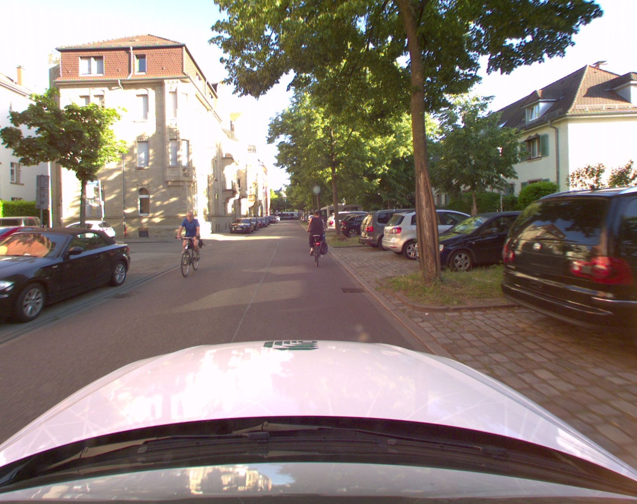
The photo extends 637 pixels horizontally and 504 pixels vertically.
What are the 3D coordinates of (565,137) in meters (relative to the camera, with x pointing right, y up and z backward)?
(14.27, 6.69, -20.24)

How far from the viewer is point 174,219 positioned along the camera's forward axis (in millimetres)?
23832

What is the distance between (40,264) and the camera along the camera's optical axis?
205 inches

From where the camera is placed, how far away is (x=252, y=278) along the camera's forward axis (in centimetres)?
812

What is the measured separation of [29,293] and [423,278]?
6.74 m

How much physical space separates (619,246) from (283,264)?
7.96 meters

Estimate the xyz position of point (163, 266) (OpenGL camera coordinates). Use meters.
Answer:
(-5.05, -0.47, -10.26)

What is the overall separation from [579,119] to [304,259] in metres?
19.1

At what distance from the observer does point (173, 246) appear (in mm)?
18764

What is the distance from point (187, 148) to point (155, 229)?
6.53 metres

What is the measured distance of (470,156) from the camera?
627 inches

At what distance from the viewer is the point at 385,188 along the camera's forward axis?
87.7 feet

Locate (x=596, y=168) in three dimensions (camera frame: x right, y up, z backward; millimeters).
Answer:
(13385, 4103, -17202)

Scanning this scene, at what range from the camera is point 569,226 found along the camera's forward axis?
3.76m

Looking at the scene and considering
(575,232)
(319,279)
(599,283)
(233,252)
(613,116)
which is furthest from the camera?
(613,116)

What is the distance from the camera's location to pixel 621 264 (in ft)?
11.1

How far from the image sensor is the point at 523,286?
14.8 ft

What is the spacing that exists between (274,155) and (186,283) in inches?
997

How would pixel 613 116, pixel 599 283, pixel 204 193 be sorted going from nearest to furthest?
pixel 599 283, pixel 613 116, pixel 204 193

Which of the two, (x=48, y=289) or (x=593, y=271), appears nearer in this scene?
(x=593, y=271)

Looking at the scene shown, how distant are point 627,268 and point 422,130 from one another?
3848 mm

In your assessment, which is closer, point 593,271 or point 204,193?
point 593,271

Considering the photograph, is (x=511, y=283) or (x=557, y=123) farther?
(x=557, y=123)
